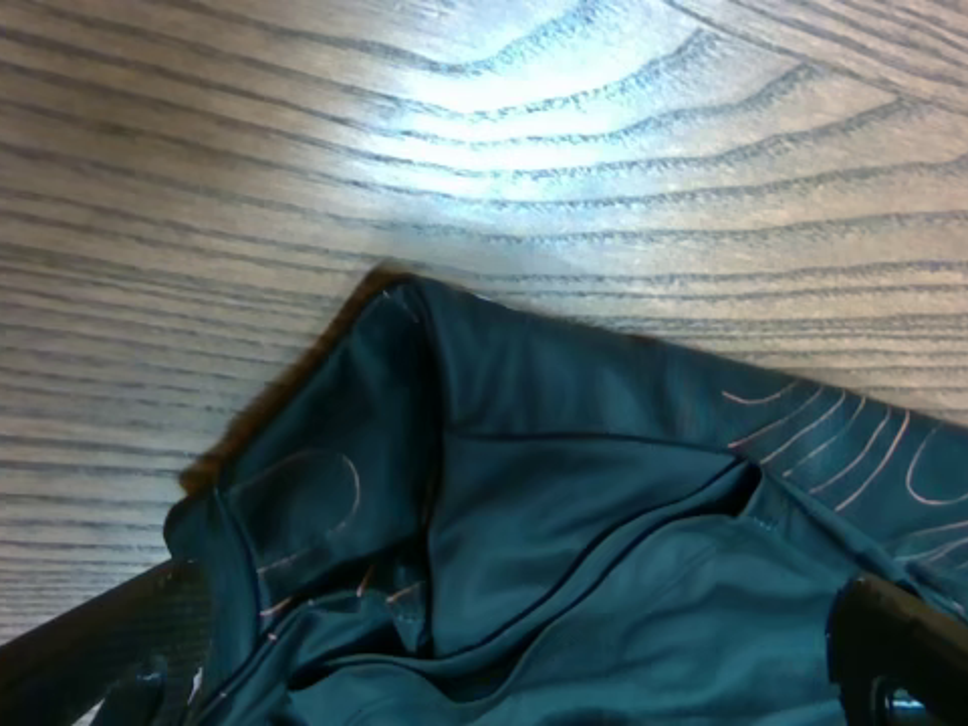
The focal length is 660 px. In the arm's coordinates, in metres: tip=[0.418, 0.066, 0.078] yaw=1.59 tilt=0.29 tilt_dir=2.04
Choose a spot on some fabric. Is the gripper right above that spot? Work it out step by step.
Fabric: pixel (537, 527)
Going straight down, the gripper lands at: (443, 400)
Offset right in the image ≈ 0.024 m
Offset up in the image ≈ -0.040 m
Image right, in the arm's axes = (cos(yaw), sin(yaw)) = (cos(1.59), sin(1.59)) = (-0.019, 1.000)
Image up, in the arm's axes = (-sin(yaw), cos(yaw)) = (-1.000, -0.019)
Move = offset right × image right + offset up × image up = 0.024 × (-0.019, 1.000) + (-0.040) × (-1.000, -0.019) = (0.040, 0.025) m
New position = tip + move = (0.418, 0.066) + (0.040, 0.025) = (0.458, 0.091) m
Length of the move = √(0.040² + 0.025²) = 0.047 m
Lined up (within 0.02 m)? 0.047 ≥ 0.02, so no
